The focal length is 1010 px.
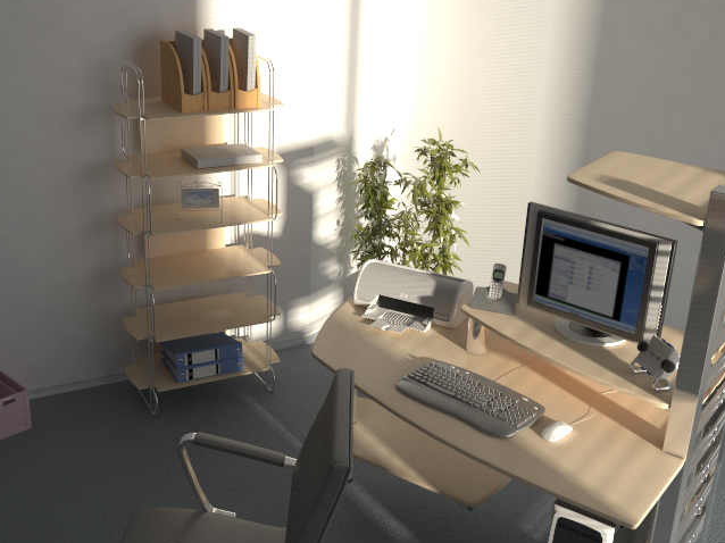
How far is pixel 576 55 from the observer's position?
486 cm

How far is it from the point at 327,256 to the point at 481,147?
38.8 inches

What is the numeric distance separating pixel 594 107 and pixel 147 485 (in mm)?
2717

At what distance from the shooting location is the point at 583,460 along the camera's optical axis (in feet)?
9.98

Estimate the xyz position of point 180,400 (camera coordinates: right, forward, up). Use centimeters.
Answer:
(-85, 468, -60)

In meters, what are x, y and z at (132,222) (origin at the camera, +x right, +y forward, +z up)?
(-1.00, 4.33, 0.21)

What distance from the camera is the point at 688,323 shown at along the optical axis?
116 inches

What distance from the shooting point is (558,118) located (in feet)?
16.4

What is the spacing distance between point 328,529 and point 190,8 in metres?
2.28

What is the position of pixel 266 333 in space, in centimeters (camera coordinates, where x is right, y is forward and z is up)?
(-49, 516, -32)

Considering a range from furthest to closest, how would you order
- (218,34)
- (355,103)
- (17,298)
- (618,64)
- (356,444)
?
(355,103), (618,64), (17,298), (218,34), (356,444)

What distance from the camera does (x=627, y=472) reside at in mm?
2997

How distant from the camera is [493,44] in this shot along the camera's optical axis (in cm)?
509

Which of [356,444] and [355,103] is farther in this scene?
[355,103]

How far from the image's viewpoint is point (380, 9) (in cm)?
508

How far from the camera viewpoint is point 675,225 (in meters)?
4.84

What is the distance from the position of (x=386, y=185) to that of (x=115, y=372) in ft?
5.46

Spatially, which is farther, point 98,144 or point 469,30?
point 469,30

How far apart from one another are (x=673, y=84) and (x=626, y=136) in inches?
13.0

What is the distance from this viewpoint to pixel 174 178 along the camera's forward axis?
181 inches

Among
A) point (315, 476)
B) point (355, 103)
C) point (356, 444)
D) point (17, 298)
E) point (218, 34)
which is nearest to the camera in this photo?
point (315, 476)

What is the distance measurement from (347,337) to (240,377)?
4.37 ft

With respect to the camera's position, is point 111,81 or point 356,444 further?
point 111,81
